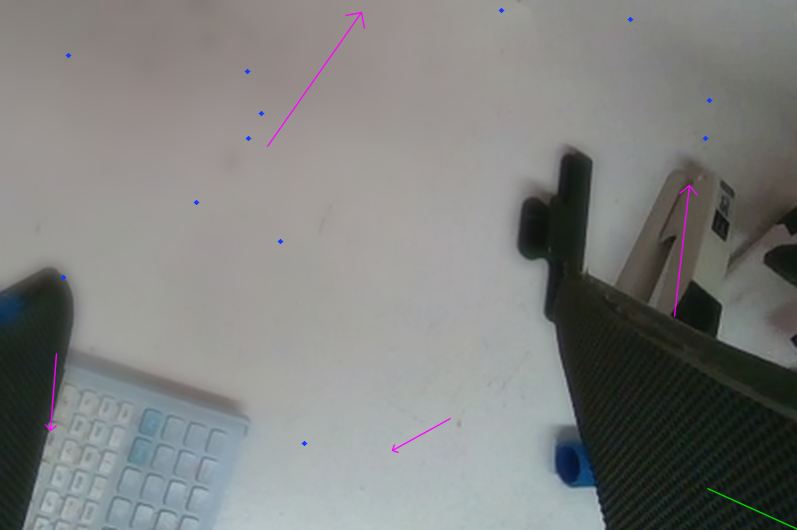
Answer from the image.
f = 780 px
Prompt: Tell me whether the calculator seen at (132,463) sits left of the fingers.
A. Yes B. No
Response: A. Yes

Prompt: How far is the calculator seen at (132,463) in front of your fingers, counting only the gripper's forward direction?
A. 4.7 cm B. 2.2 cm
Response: A. 4.7 cm

